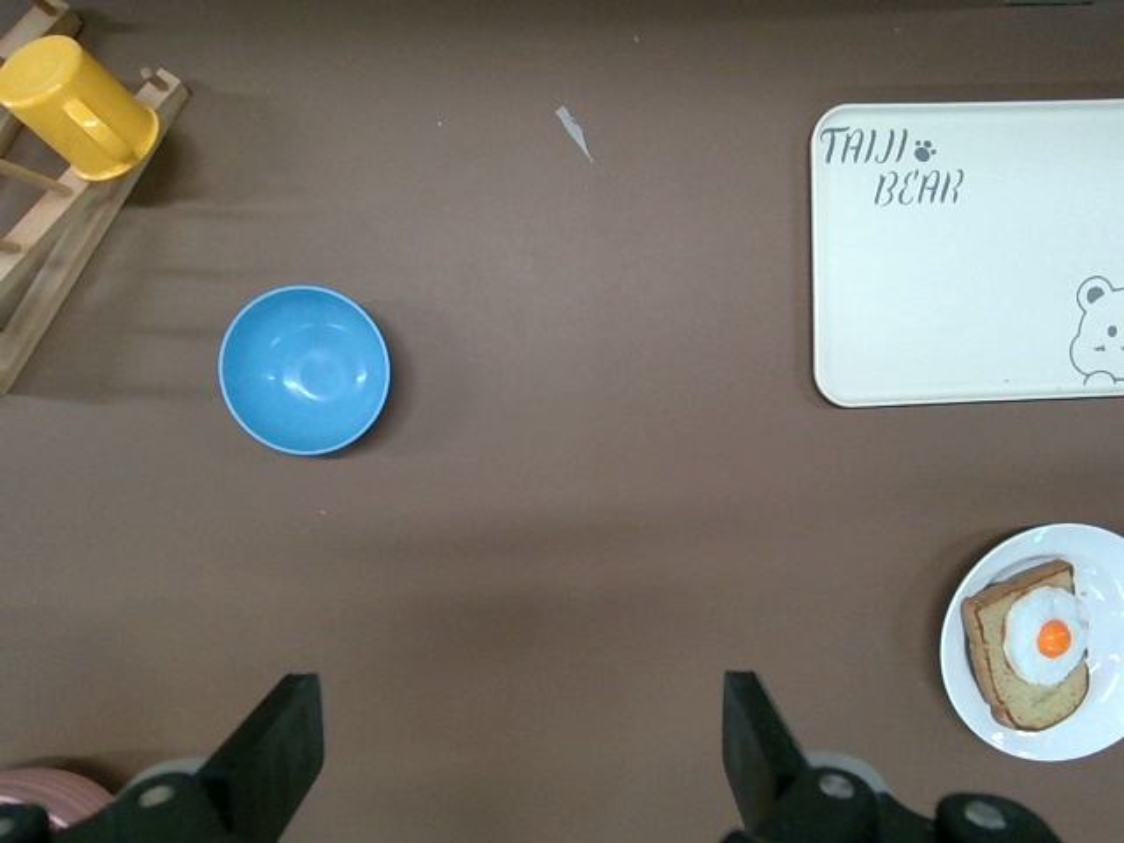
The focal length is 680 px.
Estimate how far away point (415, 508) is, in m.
0.61
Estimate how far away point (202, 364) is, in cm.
58.7
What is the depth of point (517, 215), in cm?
59.3
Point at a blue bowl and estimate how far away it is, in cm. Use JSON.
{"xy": [302, 355], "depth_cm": 57.6}
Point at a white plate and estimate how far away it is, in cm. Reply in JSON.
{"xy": [1095, 548], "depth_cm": 61.8}
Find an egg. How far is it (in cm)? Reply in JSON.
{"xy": [1047, 619], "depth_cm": 60.8}
